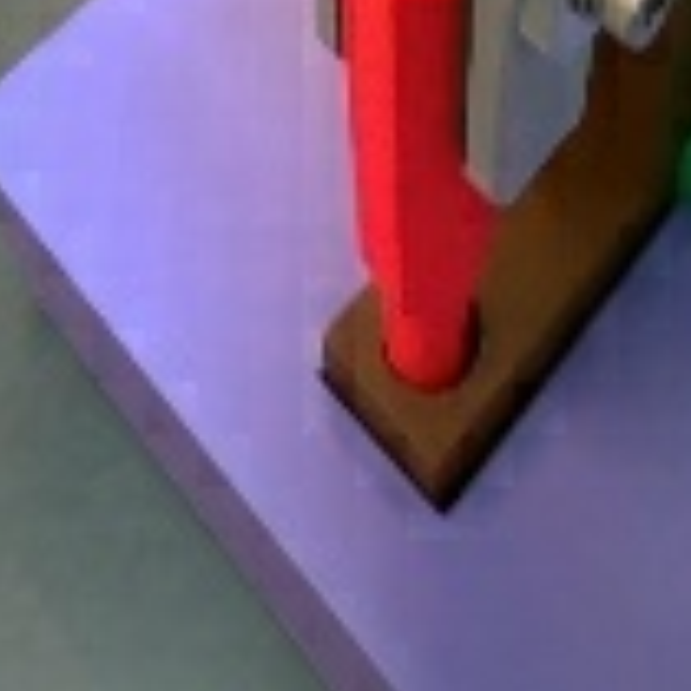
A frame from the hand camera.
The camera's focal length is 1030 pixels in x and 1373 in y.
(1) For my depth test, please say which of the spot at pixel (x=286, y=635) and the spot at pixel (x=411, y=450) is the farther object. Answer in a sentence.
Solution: Comparing how far the spot at pixel (x=286, y=635) and the spot at pixel (x=411, y=450) are from the camera, the farther is the spot at pixel (x=286, y=635).
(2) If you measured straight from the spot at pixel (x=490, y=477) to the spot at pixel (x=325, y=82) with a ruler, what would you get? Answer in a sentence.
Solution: The distance separating the spot at pixel (x=490, y=477) and the spot at pixel (x=325, y=82) is roughly 8.1 centimetres.
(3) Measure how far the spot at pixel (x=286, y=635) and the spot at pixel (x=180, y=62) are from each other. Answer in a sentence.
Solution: Taking depth into account, the spot at pixel (x=286, y=635) and the spot at pixel (x=180, y=62) are 10.2 centimetres apart.
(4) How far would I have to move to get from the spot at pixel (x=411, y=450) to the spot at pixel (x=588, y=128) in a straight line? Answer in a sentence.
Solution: The spot at pixel (x=411, y=450) and the spot at pixel (x=588, y=128) are 6.2 centimetres apart.
